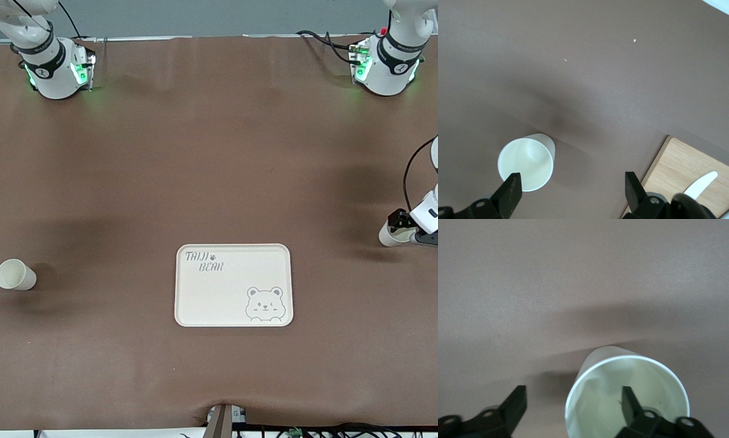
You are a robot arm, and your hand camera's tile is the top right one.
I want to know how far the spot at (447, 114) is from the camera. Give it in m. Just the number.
0.312

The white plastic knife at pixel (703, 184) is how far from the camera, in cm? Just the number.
30.2

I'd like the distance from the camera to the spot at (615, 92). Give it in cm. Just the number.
30.7

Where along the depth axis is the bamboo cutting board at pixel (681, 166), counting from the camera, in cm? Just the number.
30.0

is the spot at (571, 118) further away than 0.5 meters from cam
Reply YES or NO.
NO

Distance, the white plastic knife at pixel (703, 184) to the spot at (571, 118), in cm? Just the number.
25.5

